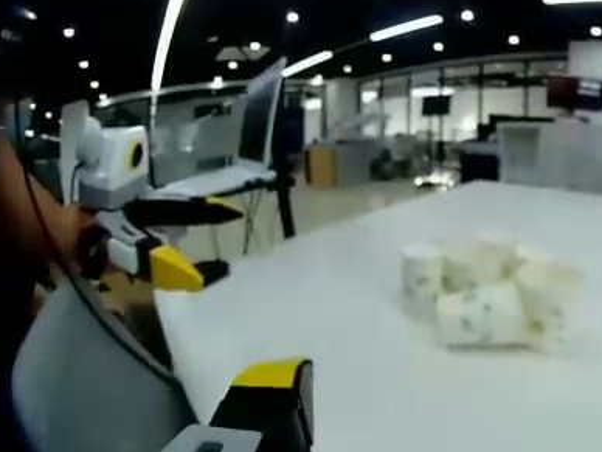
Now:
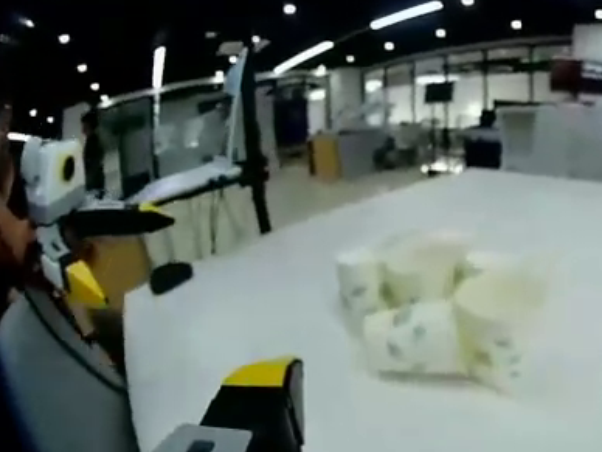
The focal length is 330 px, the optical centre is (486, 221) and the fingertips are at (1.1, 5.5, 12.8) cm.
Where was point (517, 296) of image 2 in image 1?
[564, 276]
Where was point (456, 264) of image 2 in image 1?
[505, 257]
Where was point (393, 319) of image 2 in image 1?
[462, 299]
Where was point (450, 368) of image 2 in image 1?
[511, 338]
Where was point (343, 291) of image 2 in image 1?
[406, 281]
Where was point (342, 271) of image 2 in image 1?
[407, 263]
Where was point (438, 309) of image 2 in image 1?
[500, 290]
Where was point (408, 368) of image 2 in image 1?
[476, 340]
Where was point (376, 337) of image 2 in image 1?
[448, 315]
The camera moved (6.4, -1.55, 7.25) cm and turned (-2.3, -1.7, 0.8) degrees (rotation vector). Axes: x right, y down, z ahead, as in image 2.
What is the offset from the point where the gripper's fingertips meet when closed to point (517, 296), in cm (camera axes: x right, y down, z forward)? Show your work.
In image 1: (564, 276)
Lens distortion: small
With the camera's turn undone = (564, 276) rotated by (2.3, 1.7, -0.8) degrees = (575, 262)
Disparity in x = 575 - 517 = 58 px
Pixels from centre = 575 - 486 = 89 px
Depth = (focal length × move right - pixels from centre × move ahead) / disparity = (330 × 6.4 - 89 × 7.25) / 58 = (2112 - 645.25) / 58 = 1466.75 / 58 = 25.3 cm
Right of the camera = (x - centre x) × depth / focal length = (517 - 486) × 25.3 / 330 = 2.4 cm
Down from the camera = (y - centre y) × depth / focal length = (296 - 221) × 25.3 / 330 = 5.8 cm
From the fingertips = (right, down, depth) - fingertips = (2.4, 5.8, 25.3) - (1.1, 5.5, 12.8) = (1.3, 0.3, 12.5) cm
Is that point where the fingertips would close? no
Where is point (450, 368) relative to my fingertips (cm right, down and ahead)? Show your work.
In image 1: (511, 338)
Lens distortion: small
With the camera's turn undone = (511, 338) rotated by (2.3, 1.7, -0.8) degrees = (522, 323)
Disparity in x = 522 - 450 = 72 px
Pixels from centre = 522 - 486 = 36 px
Depth = (focal length × move right - pixels from centre × move ahead) / disparity = (330 × 6.4 - 36 × 7.25) / 72 = (2112 - 261) / 72 = 1851 / 72 = 25.7 cm
Right of the camera ≈ -3.0 cm
Down from the camera ≈ 12.4 cm
From the fingertips = (right, down, depth) - fingertips = (-3.0, 12.4, 25.7) - (1.1, 5.5, 12.8) = (-4.1, 6.9, 12.9) cm
Is that point where the fingertips would close? no
